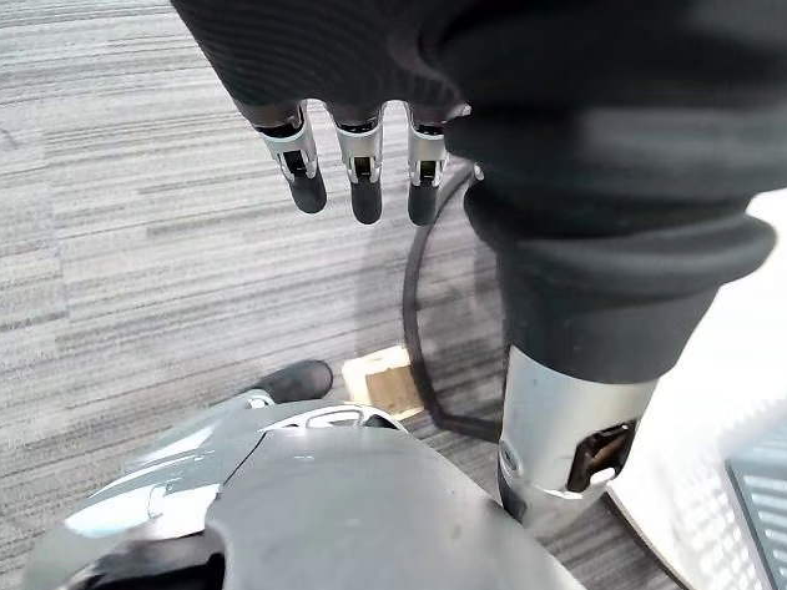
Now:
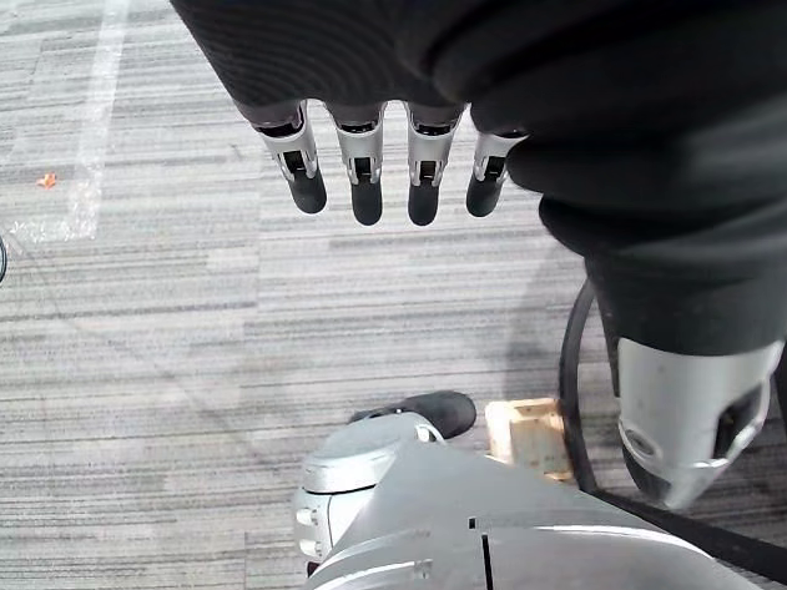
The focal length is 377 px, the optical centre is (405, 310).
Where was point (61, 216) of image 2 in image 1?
out of view
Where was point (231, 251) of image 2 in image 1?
[22, 258]
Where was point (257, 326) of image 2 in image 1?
[73, 338]
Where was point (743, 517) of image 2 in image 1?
hidden
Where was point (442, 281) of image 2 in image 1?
[280, 255]
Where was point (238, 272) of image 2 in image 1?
[36, 281]
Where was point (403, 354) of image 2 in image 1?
[252, 335]
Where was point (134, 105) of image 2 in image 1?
out of view
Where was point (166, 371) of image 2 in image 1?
out of view
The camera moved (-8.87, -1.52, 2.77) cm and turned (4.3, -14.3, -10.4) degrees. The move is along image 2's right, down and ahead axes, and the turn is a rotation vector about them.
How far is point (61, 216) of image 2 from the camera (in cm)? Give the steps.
Same point in image 1: out of view, so can't triangulate
Depth: about 65.1 cm
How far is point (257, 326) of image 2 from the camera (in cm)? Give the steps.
Same point in image 1: (73, 338)
Lens distortion: small
With the camera's turn undone = (73, 338) rotated by (-4.3, 14.3, 10.4) degrees = (209, 316)
Parallax in x = 209 - 257 = -48 px
Pixels from centre = 209 - 405 = -196 px
Depth = (focal length * move right - pixels from centre * move ahead) / parallax = (377 * (-8.87) - (-196) * 2.77) / (-48) = (-3343.99 - (-542.92)) / (-48) = -2801.07 / (-48) = 58.4 cm
